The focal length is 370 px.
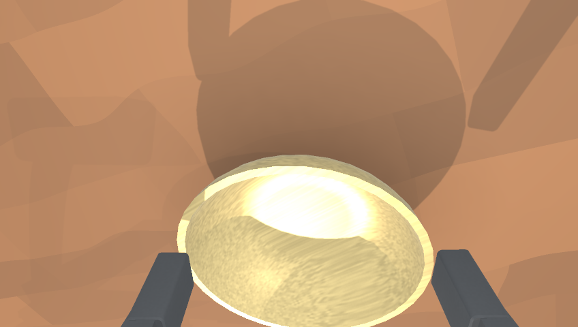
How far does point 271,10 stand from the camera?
0.11m

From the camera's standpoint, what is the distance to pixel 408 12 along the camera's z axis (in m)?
0.11

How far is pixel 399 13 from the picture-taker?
0.349 ft

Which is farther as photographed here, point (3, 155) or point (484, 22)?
point (3, 155)

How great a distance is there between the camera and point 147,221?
17.6 centimetres

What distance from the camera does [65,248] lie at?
19.8cm

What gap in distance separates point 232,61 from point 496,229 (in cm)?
12.6

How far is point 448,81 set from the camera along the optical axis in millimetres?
117

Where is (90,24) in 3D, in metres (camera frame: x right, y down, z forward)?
(-0.065, -0.046, 0.120)

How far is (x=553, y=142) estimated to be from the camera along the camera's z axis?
125 mm

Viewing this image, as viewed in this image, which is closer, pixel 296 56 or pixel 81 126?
pixel 296 56

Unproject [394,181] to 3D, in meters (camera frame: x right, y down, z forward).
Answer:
(0.041, 0.007, 0.144)

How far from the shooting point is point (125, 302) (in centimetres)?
22.4

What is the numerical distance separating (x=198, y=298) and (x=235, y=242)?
0.07 metres

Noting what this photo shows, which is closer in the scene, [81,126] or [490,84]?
[490,84]

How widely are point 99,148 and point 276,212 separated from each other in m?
0.08

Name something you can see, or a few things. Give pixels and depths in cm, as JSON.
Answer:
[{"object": "bowl", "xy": [306, 244], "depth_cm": 16.6}]
